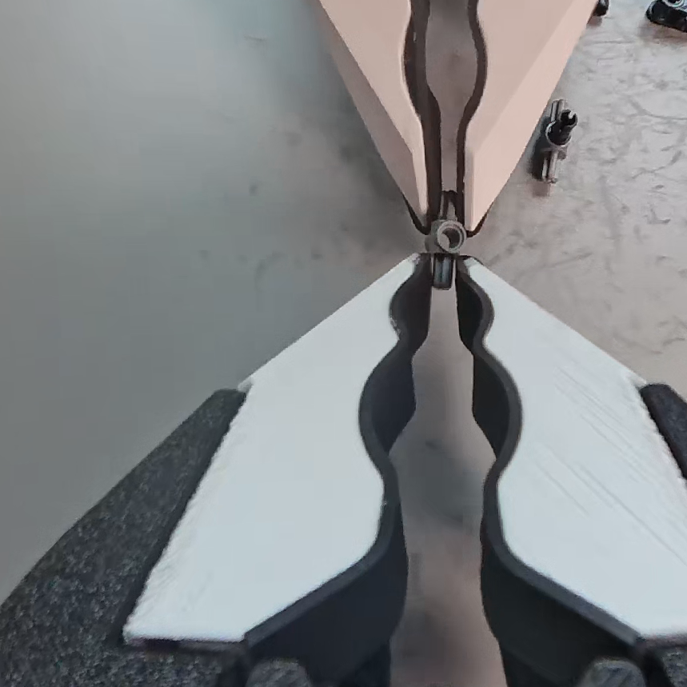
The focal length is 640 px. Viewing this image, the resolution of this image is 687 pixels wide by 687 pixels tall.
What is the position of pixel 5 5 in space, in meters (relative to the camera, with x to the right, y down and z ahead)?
(-0.083, -0.087, 0.180)

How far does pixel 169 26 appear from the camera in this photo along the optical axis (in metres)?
0.178

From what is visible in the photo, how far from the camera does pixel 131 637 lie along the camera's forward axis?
69mm

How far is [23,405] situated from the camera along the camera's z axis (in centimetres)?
16.2

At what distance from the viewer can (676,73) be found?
0.559 feet

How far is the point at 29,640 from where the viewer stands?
0.228ft

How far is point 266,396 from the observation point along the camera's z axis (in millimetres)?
97

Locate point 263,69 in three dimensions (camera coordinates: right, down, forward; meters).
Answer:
(-0.019, -0.074, 0.175)

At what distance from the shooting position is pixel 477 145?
5.21 inches

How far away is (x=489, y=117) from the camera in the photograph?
0.422 feet

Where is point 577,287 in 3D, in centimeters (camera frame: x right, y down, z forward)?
(6.3, -1.5, 16.1)

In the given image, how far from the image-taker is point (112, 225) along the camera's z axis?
0.553ft
